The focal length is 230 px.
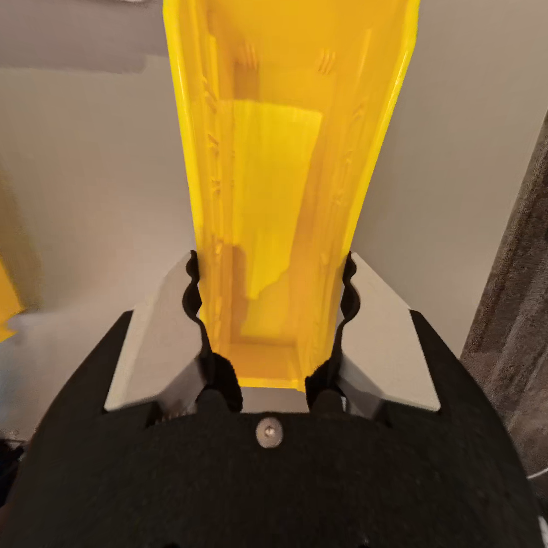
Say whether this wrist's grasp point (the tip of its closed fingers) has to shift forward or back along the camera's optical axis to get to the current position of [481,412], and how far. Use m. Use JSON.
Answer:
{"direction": "back", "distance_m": 0.096}

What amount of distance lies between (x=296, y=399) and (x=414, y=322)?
36.5 cm

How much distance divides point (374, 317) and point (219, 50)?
177 millimetres

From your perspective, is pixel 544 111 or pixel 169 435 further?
pixel 544 111

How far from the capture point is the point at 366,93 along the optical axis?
0.13 meters

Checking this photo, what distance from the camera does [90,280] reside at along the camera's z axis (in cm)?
30.1

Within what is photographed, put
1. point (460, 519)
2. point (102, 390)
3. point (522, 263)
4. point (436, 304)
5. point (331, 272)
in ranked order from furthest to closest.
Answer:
1. point (522, 263)
2. point (436, 304)
3. point (331, 272)
4. point (102, 390)
5. point (460, 519)

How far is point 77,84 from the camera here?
9.09 inches

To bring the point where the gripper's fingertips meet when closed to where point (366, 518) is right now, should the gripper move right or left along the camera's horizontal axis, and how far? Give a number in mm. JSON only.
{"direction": "right", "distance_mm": 16}

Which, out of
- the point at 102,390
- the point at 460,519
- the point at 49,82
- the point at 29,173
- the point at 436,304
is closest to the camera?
the point at 460,519

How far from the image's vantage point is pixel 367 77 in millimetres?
127

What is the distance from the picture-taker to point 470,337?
1.14 metres

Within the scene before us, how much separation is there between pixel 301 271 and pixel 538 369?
70.23 inches

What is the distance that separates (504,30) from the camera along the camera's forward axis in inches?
9.21

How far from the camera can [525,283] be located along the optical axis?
1.05 m

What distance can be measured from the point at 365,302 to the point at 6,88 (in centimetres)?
38.5

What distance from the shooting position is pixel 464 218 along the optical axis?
0.30 meters

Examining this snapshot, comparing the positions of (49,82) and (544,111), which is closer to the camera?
(49,82)

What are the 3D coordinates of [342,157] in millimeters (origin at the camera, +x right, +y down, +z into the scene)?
(45, -76, 151)

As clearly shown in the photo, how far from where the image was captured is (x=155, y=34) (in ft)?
0.73

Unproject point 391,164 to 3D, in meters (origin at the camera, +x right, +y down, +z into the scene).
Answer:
(0.139, -0.129, 0.273)

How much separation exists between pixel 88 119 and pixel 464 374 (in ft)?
1.18

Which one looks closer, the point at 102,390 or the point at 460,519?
the point at 460,519

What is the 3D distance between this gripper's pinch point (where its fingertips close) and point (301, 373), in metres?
0.14

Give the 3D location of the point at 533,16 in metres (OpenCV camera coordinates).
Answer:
(0.261, -0.259, 0.231)

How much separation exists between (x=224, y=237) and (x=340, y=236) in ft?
0.30

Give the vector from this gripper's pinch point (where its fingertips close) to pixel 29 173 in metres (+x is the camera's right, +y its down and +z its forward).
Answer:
(-0.270, -0.097, 0.103)
